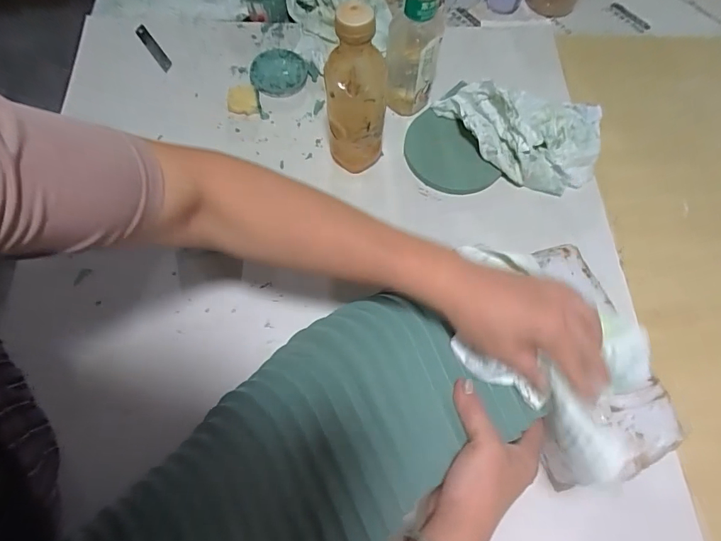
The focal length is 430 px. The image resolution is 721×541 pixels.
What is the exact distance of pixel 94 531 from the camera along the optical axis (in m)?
0.34

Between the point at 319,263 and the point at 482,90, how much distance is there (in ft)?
1.33

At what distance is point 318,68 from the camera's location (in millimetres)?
658

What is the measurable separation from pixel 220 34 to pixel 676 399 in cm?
79.9

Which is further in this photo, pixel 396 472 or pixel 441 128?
pixel 441 128

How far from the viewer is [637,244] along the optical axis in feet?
1.96

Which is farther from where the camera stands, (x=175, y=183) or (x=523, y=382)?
(x=523, y=382)

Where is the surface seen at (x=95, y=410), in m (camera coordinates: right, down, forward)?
(-0.279, 0.148, 0.452)

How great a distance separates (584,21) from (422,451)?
808mm

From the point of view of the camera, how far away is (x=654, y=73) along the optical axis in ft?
2.28

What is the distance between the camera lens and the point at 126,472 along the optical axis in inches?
16.82

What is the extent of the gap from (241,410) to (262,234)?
0.517 ft

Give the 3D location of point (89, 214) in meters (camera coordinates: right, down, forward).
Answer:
(-0.164, -0.034, 0.259)

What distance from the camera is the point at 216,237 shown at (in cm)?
32.9

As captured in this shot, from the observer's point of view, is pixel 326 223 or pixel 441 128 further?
pixel 441 128

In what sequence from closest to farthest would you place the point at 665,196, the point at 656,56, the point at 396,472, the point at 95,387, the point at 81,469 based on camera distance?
the point at 396,472 → the point at 81,469 → the point at 95,387 → the point at 665,196 → the point at 656,56

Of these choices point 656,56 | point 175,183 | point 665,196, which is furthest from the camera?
point 656,56

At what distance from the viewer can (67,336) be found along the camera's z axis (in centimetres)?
47.7

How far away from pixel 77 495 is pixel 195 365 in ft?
0.51

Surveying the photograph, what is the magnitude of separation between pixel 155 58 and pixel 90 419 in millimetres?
525

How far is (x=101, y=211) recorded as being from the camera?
26.3 cm

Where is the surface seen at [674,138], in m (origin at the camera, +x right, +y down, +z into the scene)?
(0.471, -0.198, 0.642)

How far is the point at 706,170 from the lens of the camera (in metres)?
0.61
